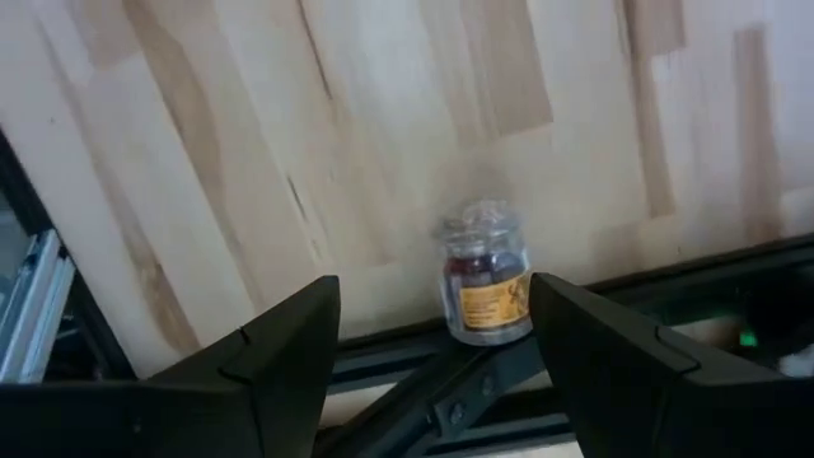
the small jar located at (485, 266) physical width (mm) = 37
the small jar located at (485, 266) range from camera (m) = 0.172
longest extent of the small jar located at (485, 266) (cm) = 6.7
